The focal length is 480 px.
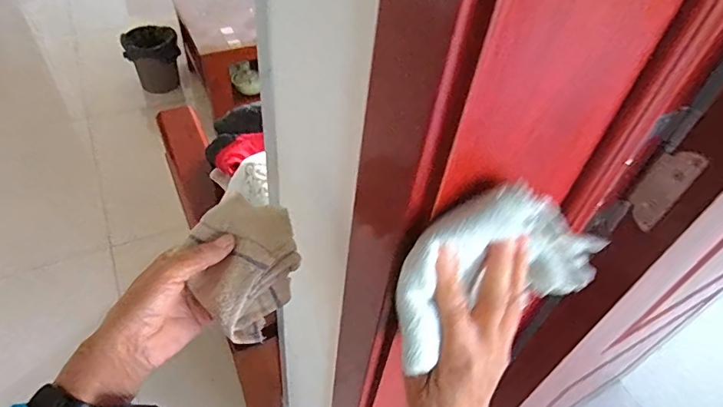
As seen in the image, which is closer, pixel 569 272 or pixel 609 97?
pixel 609 97

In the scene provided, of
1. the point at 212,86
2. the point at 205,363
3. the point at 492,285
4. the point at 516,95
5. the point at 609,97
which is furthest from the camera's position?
the point at 212,86

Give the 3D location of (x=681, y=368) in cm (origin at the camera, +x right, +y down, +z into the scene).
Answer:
(108.5, 55.9, 161.2)

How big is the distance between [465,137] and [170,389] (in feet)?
4.412

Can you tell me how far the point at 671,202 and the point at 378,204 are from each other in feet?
0.734

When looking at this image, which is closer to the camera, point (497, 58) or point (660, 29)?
point (497, 58)

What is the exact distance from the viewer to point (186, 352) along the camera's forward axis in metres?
1.343

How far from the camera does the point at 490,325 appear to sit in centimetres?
32.1

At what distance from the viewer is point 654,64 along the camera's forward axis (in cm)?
26.8

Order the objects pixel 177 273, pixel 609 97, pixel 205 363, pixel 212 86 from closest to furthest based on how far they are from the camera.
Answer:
pixel 609 97, pixel 177 273, pixel 205 363, pixel 212 86

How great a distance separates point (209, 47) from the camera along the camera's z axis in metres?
1.698

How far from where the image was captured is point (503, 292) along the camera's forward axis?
0.317m

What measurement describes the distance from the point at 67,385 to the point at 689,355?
190.6 centimetres

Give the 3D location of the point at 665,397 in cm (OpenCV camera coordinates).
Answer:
(99.7, 63.7, 156.1)

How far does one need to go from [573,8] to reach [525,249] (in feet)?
0.562

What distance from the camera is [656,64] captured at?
267 mm

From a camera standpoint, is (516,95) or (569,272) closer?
(516,95)

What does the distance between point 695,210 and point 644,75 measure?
5.40 inches

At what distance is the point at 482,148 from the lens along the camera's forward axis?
0.843ft

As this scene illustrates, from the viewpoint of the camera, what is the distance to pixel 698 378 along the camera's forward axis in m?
1.595

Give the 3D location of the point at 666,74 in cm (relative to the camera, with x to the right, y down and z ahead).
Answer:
(17.4, -7.3, 27.1)

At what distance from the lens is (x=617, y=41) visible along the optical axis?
0.797ft

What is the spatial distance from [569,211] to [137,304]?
0.331m
